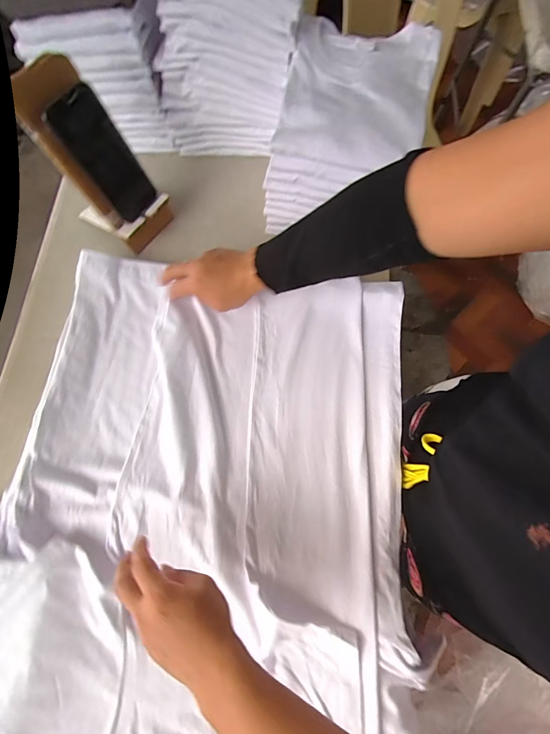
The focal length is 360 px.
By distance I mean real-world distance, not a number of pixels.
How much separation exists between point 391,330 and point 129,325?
41.3 cm

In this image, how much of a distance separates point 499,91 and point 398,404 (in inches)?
83.14

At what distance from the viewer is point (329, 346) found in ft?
1.828

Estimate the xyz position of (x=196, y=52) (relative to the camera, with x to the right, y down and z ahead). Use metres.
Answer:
(-0.115, -0.458, 0.520)

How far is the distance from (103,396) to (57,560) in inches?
8.56

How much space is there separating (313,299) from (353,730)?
54.2 centimetres

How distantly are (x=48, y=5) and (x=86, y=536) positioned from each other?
0.707m

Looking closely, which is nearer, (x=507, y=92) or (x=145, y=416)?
(x=145, y=416)

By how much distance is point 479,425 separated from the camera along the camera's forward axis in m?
0.338

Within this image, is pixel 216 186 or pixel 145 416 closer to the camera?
pixel 145 416

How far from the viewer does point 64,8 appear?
1.565 feet

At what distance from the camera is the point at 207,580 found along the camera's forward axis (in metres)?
0.367

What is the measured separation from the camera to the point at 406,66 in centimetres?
50.7

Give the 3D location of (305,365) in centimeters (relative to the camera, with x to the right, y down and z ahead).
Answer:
(4.7, -0.2, 54.8)

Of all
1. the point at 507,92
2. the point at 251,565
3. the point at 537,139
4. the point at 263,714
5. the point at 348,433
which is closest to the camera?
the point at 537,139

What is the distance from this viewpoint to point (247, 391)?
537 millimetres

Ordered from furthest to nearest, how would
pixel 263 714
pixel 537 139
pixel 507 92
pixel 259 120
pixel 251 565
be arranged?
pixel 507 92 → pixel 259 120 → pixel 251 565 → pixel 263 714 → pixel 537 139

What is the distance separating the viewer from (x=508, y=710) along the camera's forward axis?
1.025 meters

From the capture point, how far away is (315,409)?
52.6 centimetres

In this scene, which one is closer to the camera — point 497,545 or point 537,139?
point 537,139

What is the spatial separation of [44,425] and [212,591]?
333mm

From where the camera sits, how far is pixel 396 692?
0.424 metres

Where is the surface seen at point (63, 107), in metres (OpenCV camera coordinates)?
(-0.267, -0.328, 0.450)
